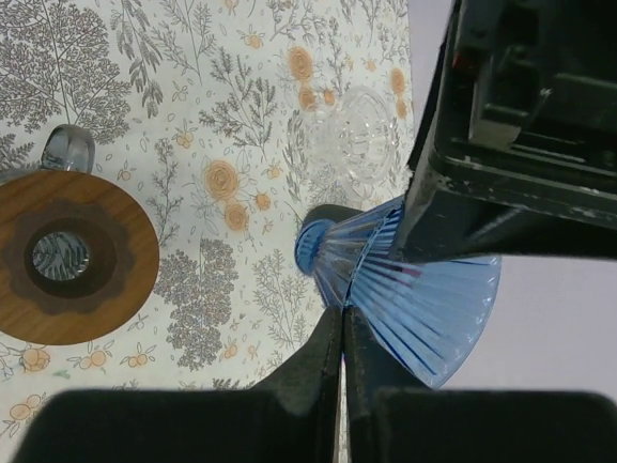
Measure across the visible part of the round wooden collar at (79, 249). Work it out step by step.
Real size ≈ 9.8 cm
Endpoints: (79, 173), (79, 342)
Apparent size = 342 − 173 = 169 px
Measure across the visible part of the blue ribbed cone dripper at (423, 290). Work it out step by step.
Real size ≈ 8.4 cm
Endpoints: (337, 223), (479, 334)
Apparent size = √((479 − 337)² + (334 − 223)²) = 180 px
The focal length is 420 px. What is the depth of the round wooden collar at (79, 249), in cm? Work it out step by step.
Distance from the camera = focal length × real size ÷ apparent size = 420 × 9.8 ÷ 169 = 24.4 cm
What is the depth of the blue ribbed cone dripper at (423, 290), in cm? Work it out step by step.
Distance from the camera = focal length × real size ÷ apparent size = 420 × 8.4 ÷ 180 = 19.6 cm
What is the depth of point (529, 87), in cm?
8.4
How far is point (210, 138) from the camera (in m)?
0.414
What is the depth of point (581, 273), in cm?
55.4
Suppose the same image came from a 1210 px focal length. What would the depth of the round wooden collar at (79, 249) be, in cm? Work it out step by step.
Distance from the camera = focal length × real size ÷ apparent size = 1210 × 9.8 ÷ 169 = 70.2 cm
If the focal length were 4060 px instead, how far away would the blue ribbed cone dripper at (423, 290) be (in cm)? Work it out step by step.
Distance from the camera = focal length × real size ÷ apparent size = 4060 × 8.4 ÷ 180 = 189.5 cm
